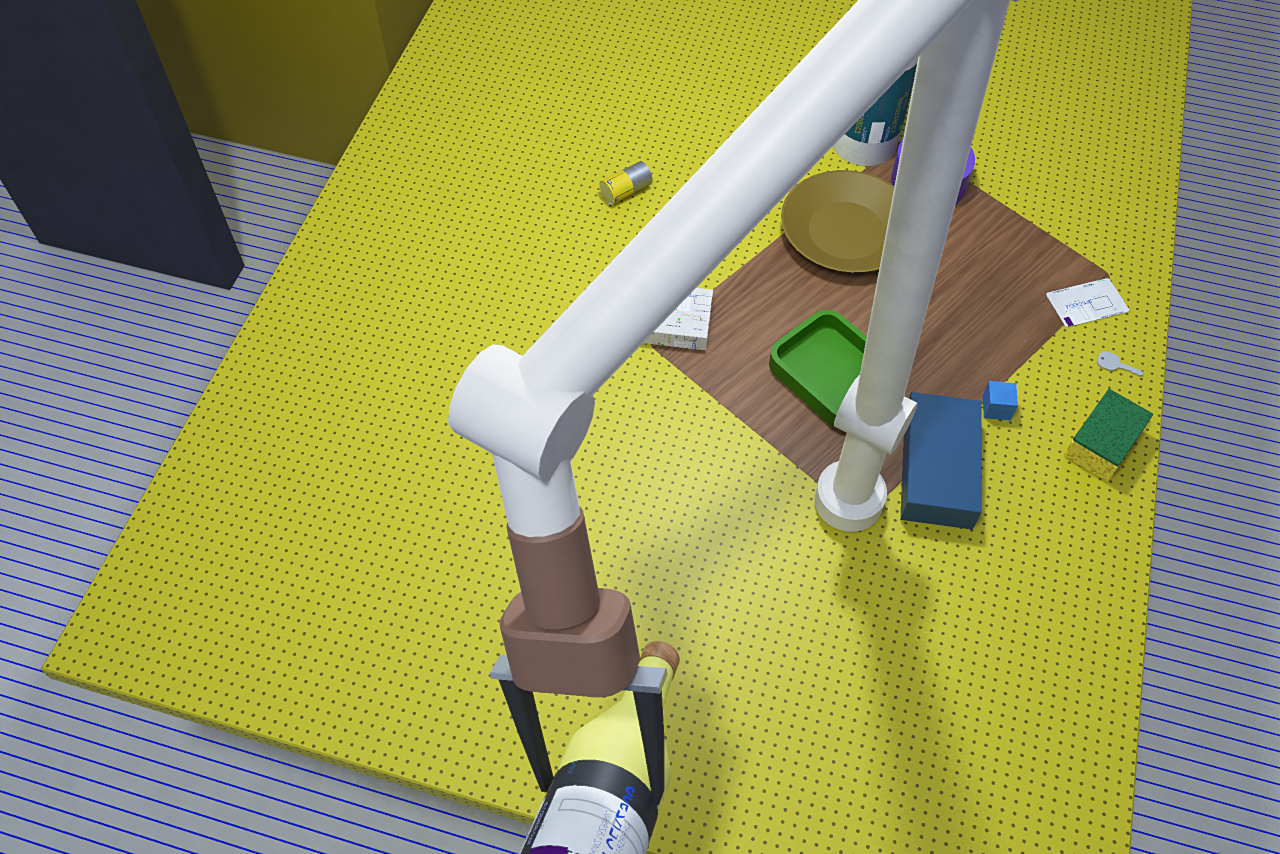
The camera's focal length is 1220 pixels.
- camera range to the battery near x=626, y=182: 155 cm.
- camera range to the tray near x=820, y=361: 143 cm.
- camera range to the box near x=942, y=462: 131 cm.
- camera range to the point at x=961, y=450: 132 cm.
- camera range to the point at x=303, y=781: 184 cm.
- camera range to the point at x=887, y=265: 92 cm.
- the point at x=736, y=514 observed depth: 132 cm.
- the card near x=1087, y=302 depth value: 148 cm.
